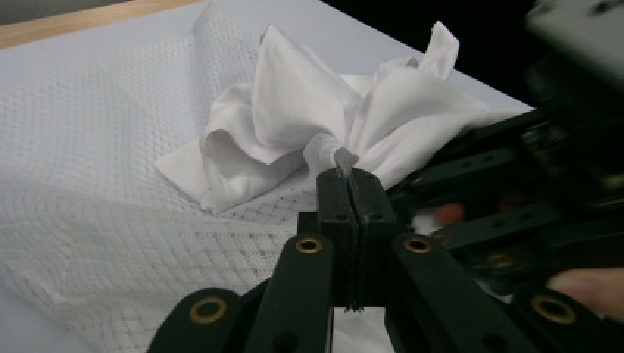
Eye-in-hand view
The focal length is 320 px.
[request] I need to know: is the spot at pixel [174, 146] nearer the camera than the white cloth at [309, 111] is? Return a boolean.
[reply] False
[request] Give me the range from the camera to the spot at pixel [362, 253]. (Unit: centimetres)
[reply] 7.9 centimetres
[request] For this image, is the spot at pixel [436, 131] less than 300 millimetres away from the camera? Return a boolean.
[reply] True
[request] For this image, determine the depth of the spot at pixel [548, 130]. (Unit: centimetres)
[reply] 12.5 centimetres
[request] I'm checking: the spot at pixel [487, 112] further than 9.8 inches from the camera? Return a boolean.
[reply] False
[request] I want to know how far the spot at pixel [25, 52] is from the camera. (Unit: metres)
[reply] 0.290 metres
